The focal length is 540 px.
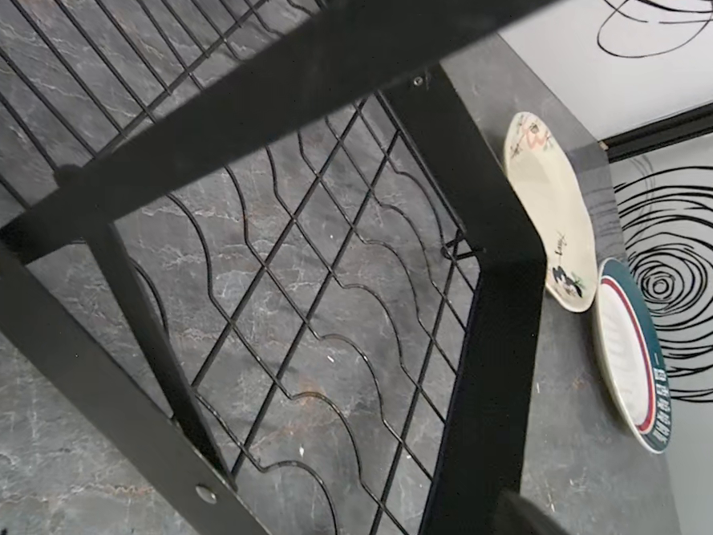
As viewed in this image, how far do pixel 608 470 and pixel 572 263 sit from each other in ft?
0.634

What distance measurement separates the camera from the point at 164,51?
25.7 cm

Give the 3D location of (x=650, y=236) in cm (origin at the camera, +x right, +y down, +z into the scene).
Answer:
(41.9, -4.9, 90.0)

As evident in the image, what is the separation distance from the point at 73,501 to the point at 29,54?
0.170m

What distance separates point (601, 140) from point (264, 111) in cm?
96.4

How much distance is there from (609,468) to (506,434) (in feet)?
1.143

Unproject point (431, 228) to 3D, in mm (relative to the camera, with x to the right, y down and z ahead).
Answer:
(54, -30, 440)

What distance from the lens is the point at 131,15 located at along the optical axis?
244 millimetres

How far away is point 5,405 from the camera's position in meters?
0.179

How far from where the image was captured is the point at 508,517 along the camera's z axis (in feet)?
0.323

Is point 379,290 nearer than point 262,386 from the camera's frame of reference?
No

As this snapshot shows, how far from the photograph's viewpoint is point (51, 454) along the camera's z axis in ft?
0.624

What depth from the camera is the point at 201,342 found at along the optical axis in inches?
9.86

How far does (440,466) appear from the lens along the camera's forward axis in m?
0.336

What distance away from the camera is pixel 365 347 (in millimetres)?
347

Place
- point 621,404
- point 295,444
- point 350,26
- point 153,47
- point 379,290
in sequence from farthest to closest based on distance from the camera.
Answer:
point 621,404, point 379,290, point 295,444, point 153,47, point 350,26

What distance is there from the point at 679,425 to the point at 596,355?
25.1 centimetres

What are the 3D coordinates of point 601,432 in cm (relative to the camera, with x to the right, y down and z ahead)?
(23.7, 15.2, 62.5)

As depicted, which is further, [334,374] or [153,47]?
[334,374]

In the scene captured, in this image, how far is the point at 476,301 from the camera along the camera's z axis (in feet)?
1.376

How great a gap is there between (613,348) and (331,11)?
715 millimetres

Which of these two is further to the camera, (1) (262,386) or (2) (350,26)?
(1) (262,386)

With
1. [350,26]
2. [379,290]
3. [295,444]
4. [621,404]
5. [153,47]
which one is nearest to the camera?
[350,26]
